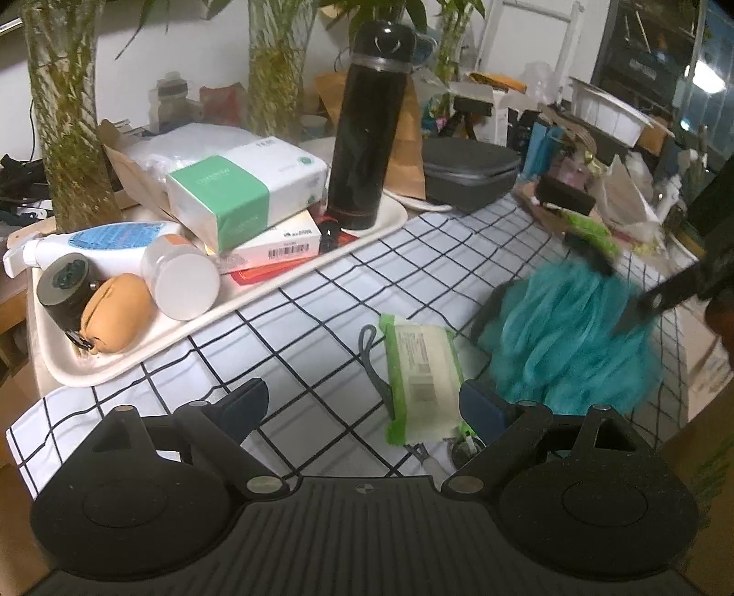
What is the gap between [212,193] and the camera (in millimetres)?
250

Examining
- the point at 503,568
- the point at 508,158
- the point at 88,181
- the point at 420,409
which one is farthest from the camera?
the point at 508,158

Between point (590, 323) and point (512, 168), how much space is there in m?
0.404

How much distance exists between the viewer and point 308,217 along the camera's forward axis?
0.334 meters

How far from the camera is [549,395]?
0.573ft

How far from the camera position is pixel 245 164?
28.3 cm

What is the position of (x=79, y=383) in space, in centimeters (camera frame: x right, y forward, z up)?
(-20.8, 17.9, -5.6)

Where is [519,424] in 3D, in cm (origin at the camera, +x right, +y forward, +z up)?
(4.3, 8.4, -3.3)

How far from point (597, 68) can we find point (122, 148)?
1487 millimetres

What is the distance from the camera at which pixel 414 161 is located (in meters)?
0.425

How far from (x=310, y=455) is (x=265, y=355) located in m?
0.085

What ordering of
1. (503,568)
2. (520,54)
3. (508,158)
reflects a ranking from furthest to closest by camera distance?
(520,54), (508,158), (503,568)

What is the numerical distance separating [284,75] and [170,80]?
0.412 m

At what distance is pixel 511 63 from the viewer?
98.7cm

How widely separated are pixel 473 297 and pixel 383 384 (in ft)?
0.497

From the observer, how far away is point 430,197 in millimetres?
469

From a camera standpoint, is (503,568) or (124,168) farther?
(124,168)

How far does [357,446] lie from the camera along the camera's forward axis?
8.26 inches

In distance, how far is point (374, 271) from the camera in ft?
1.129

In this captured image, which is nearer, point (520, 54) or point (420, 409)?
point (420, 409)

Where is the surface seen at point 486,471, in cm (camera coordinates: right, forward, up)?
(2.7, 6.5, -3.6)

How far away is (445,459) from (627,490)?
0.578ft

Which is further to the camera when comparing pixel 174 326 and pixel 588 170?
pixel 588 170
